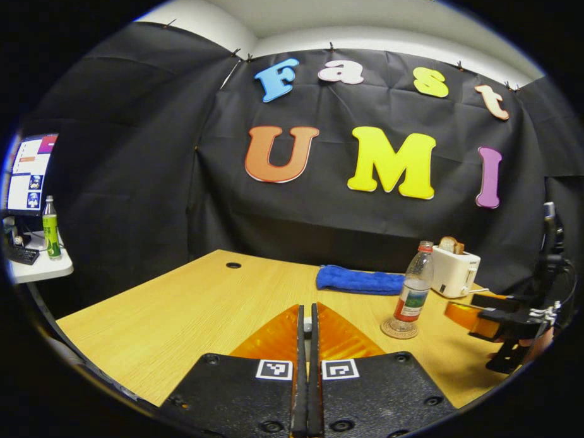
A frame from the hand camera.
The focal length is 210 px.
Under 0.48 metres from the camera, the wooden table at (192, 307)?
yes
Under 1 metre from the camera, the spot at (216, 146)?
yes
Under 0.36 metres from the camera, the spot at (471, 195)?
no
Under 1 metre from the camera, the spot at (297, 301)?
yes
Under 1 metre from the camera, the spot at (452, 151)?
yes
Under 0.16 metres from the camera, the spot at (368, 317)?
no
